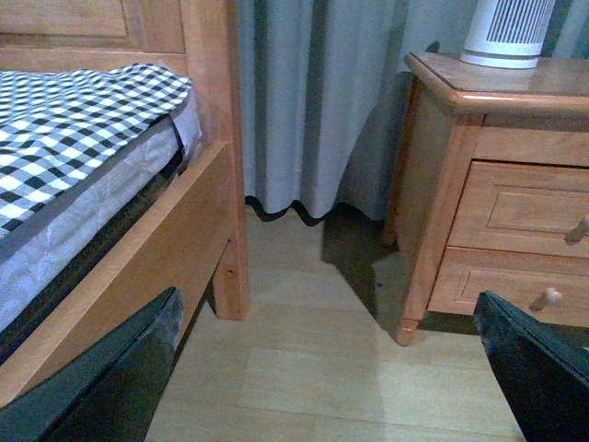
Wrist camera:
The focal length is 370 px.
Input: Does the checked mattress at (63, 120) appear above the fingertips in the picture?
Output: Yes.
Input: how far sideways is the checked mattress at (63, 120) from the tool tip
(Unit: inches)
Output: For the checked mattress at (63, 120): 8.2 inches left.
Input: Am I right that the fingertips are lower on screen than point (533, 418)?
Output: No.
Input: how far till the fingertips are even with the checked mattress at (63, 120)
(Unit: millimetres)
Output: Close to 242 millimetres.
